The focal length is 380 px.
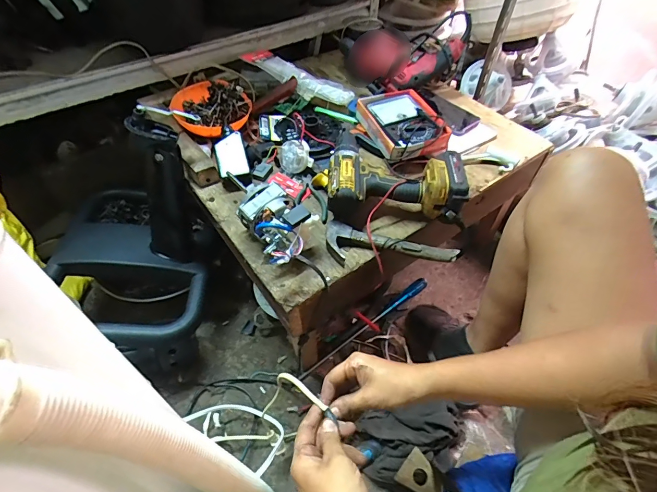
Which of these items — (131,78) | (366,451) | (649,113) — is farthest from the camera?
(649,113)

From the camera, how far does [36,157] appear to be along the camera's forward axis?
0.863 m

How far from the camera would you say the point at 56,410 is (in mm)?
169

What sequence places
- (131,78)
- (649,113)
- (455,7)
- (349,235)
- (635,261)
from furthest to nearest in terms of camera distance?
(455,7), (649,113), (131,78), (349,235), (635,261)

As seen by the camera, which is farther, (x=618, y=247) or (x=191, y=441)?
(x=618, y=247)

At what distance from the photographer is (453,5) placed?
1062 millimetres

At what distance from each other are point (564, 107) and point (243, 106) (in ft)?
2.577

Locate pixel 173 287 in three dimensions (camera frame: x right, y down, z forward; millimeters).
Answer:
(-340, 92, 832)

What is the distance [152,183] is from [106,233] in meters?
0.181

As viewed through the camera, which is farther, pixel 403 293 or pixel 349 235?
pixel 403 293

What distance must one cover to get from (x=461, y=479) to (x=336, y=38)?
97.9 cm

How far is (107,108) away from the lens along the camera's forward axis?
0.887 metres

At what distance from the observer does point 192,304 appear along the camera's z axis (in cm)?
71.4

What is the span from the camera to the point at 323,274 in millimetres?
566

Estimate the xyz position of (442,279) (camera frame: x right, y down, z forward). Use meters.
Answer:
(0.284, 0.082, 0.942)

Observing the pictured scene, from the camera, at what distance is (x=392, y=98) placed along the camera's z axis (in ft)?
2.554

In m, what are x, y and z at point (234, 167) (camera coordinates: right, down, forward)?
(-0.166, -0.139, 0.668)

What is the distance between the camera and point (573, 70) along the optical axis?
105.1 cm

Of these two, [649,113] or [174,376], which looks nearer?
[174,376]

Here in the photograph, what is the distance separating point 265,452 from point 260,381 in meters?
0.136

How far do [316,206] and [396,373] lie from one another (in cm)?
33.2

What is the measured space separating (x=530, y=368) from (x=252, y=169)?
0.533 metres

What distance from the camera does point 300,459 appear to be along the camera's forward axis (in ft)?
1.217
